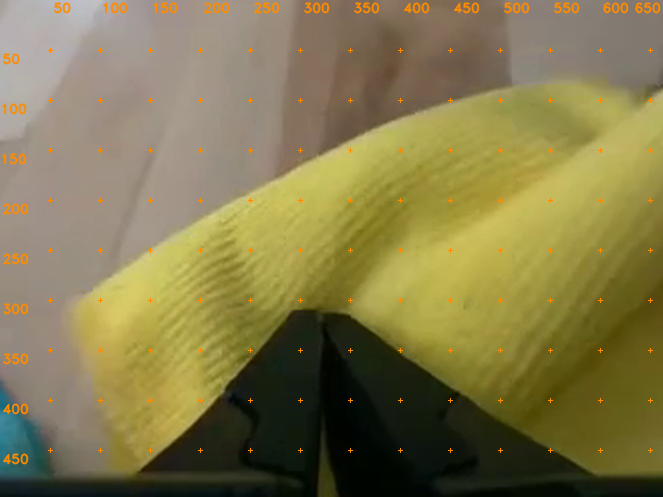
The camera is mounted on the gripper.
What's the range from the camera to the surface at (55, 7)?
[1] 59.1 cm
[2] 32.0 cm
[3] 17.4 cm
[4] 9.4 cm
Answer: 3
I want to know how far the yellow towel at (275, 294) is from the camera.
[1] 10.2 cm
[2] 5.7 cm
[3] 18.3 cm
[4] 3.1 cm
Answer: 1
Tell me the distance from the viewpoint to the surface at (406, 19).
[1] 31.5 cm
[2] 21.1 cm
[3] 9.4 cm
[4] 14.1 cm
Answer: 4
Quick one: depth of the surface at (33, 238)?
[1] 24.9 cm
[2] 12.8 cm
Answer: 2
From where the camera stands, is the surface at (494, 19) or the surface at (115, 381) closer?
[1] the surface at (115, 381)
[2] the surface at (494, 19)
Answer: 1
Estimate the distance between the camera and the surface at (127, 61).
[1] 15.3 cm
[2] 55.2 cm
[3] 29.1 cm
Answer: 1
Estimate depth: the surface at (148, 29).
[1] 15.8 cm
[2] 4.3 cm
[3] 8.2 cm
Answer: 1
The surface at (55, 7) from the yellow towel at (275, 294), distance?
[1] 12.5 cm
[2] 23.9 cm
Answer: 1
